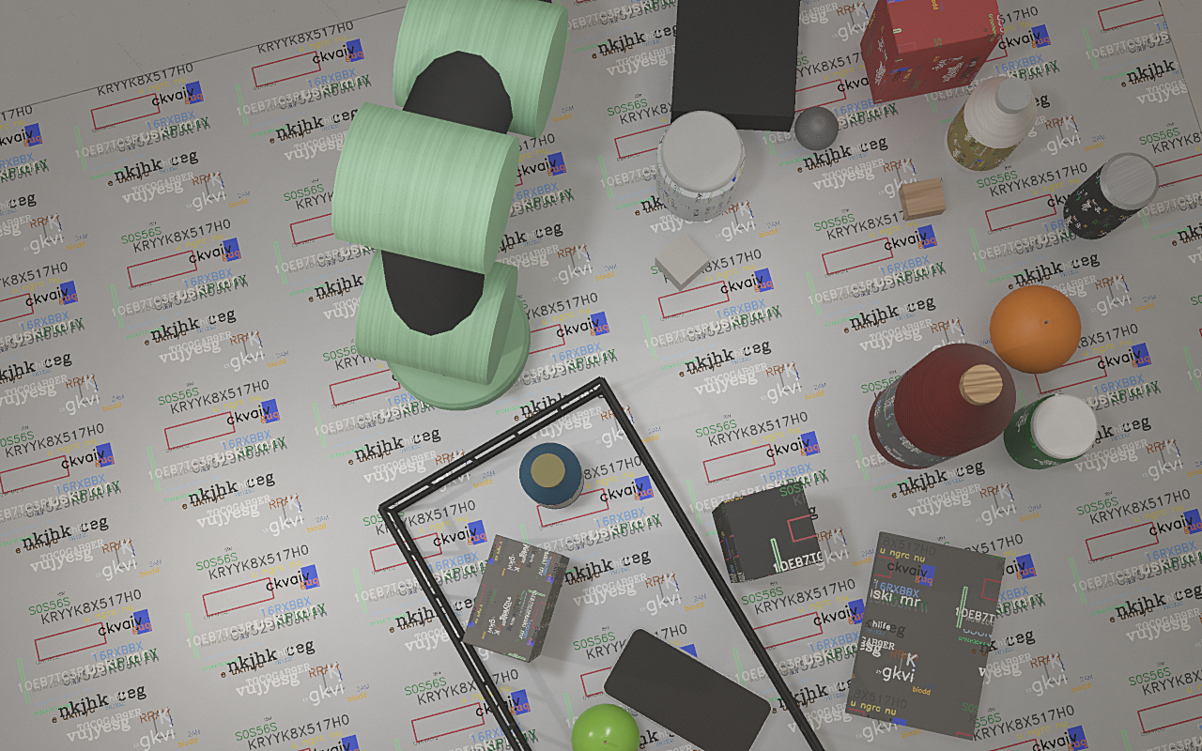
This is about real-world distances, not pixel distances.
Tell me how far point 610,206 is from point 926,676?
0.542 m

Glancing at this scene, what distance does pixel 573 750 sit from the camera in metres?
1.488

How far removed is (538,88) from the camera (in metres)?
1.252

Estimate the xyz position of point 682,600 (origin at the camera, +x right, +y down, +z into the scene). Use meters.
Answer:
(0.078, 0.215, 1.540)

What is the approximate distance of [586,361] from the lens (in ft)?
5.157

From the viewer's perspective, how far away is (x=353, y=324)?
158.1cm

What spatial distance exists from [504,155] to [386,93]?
0.467m

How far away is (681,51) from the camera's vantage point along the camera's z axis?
1.559 meters

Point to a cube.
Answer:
[682,261]

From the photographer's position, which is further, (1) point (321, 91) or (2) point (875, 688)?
(1) point (321, 91)

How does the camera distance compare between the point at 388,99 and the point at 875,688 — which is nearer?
the point at 875,688

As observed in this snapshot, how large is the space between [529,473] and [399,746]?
0.301 m

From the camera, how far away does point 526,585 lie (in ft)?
4.529

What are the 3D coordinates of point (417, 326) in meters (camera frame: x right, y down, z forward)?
(-0.154, -0.041, 1.355)

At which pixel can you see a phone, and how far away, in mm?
(685,695), 1520 mm

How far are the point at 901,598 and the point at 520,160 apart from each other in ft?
1.850

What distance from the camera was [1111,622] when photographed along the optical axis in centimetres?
152.9

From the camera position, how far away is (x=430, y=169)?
3.856 ft
